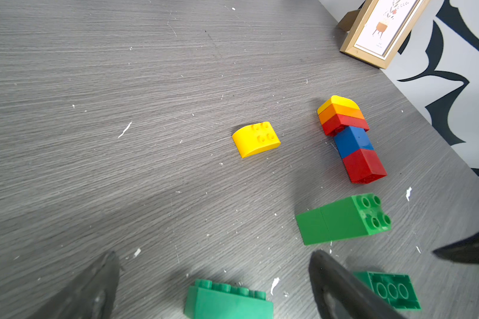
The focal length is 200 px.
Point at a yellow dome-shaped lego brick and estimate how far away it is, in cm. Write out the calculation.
Location: (256, 139)
Opposite edges: (251, 125), (260, 152)
Span in pixels = sqrt((260 - 251)^2 + (152 - 125)^2) = 28 px
Physical span ≈ 3.4 cm
Distance from the camera = focal length * physical span / span in pixels = 200 * 3.4 / 28 = 24.3 cm
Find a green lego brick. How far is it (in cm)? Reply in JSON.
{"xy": [224, 305], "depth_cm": 14.4}
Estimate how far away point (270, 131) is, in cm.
26.3
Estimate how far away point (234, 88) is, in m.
0.312
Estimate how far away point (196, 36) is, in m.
0.343
